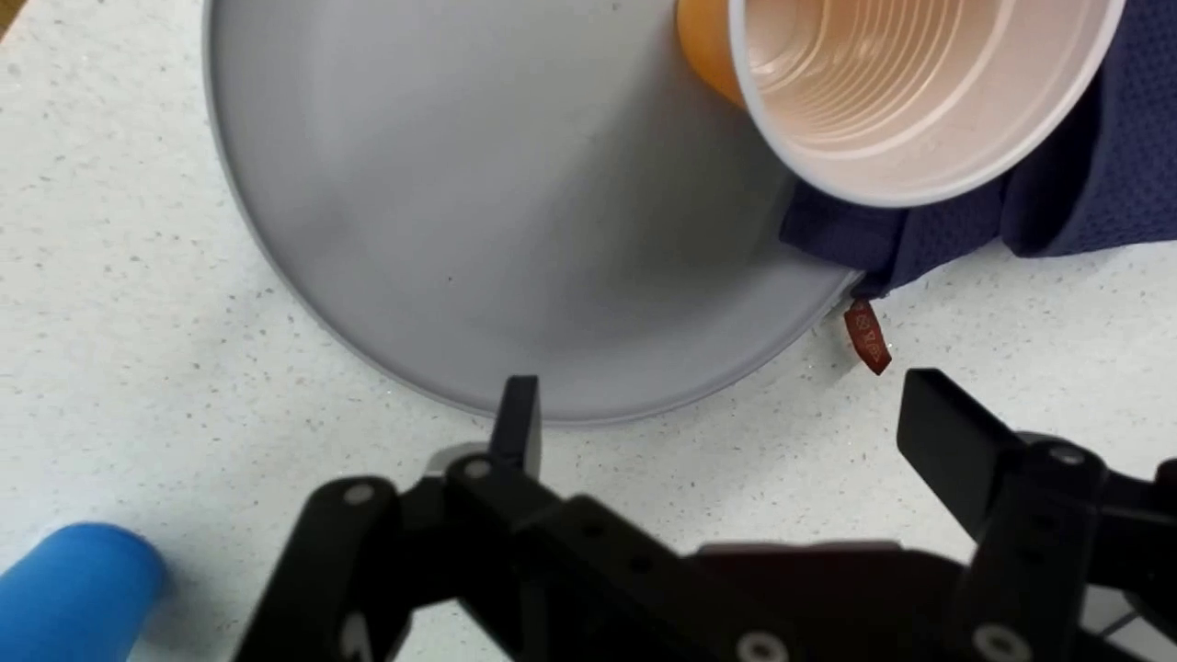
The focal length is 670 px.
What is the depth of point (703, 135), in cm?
27.1
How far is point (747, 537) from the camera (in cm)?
36.8
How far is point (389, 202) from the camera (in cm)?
27.1
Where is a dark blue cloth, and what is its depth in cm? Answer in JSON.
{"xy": [1103, 165], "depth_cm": 23.1}
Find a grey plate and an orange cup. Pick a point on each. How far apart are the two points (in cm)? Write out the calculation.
Grey plate: at (414, 201), depth ≈ 27.1 cm
Orange cup: at (874, 83), depth ≈ 21.8 cm
Gap in the image plane ≈ 16.6 cm
Depth gap = 27.1 - 21.8 = 5.3 cm
Straight-line distance = √(gap in the image plane² + depth gap²) = √(16.6² + 5.3²) = 17.4 cm
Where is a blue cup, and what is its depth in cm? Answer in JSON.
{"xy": [79, 587], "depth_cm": 28.9}
